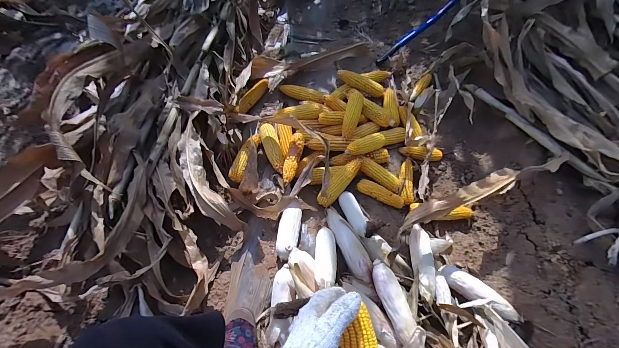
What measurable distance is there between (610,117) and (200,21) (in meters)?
1.378

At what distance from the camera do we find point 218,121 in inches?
38.03

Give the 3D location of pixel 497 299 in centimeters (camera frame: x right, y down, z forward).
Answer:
(47.0, 31.4, 68.5)

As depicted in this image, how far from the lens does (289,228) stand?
780mm

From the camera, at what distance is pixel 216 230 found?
84.4cm

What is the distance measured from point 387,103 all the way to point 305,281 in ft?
2.379

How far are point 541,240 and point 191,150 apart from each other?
1.038 metres

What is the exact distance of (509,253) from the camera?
2.552 feet

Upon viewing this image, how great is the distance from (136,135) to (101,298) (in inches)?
17.99

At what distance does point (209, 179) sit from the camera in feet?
2.905

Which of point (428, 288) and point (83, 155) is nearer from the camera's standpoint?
point (428, 288)

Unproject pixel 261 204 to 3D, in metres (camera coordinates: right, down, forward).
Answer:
(-0.149, 0.096, 0.848)

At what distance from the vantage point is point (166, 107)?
36.02 inches

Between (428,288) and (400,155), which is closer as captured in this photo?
(428,288)

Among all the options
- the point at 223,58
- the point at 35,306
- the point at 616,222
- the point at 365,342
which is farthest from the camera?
the point at 223,58

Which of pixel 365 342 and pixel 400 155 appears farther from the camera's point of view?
pixel 400 155

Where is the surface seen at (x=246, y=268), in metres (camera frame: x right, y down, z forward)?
(-0.175, 0.262, 0.758)

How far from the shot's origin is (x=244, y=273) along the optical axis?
2.470ft

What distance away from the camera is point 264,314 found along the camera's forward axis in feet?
2.298

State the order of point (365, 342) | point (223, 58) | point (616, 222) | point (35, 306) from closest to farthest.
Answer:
point (365, 342) < point (35, 306) < point (616, 222) < point (223, 58)

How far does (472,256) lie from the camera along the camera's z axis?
789 mm

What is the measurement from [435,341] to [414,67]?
1.017m

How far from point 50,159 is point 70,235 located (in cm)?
20.6
